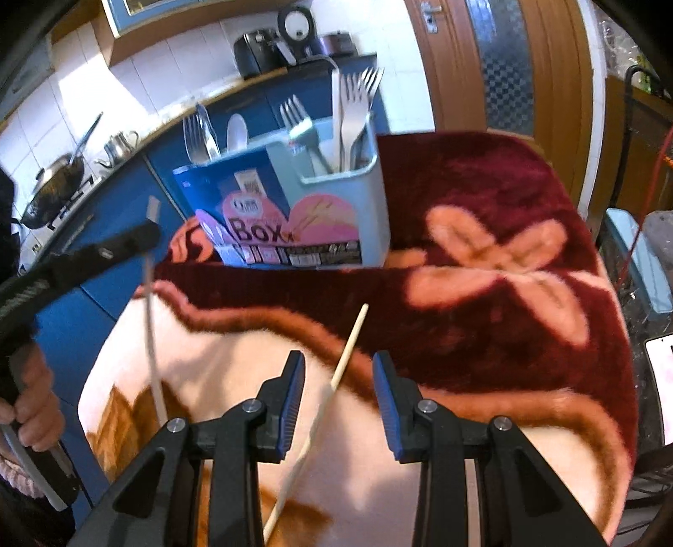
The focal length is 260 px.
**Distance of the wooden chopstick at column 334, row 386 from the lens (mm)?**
146 mm.

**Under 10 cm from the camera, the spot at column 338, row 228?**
No.

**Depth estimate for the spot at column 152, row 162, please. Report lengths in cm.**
51 cm.

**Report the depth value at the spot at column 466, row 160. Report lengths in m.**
0.27 m.

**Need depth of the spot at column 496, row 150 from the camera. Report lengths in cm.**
27 cm.

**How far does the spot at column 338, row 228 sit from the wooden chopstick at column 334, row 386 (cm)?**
11 cm.

